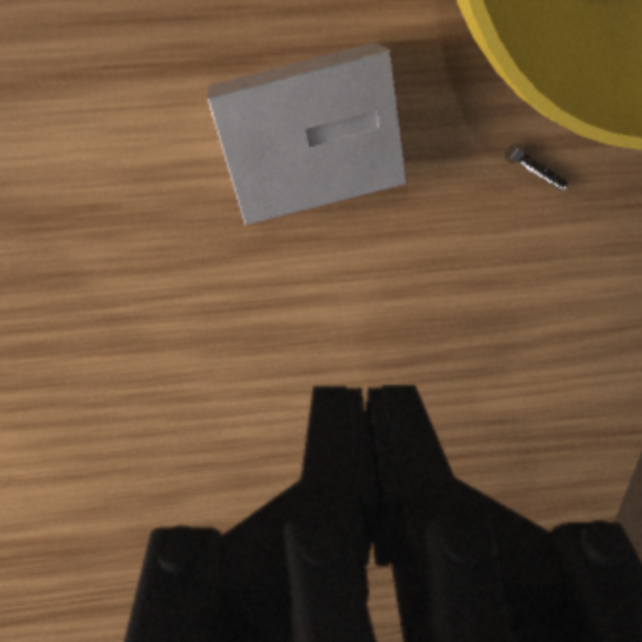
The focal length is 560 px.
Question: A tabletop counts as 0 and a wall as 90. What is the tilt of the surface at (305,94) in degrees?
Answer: 0 degrees

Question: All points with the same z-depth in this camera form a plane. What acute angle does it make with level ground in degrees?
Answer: 32 degrees

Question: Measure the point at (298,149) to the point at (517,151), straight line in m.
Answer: 0.104 metres

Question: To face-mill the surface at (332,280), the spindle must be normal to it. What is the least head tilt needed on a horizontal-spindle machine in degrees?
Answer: 90 degrees

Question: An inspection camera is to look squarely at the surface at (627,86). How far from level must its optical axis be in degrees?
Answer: 36 degrees

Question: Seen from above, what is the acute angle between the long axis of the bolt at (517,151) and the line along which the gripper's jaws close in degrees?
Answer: 30 degrees

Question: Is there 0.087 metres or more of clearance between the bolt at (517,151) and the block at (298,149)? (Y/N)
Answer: N

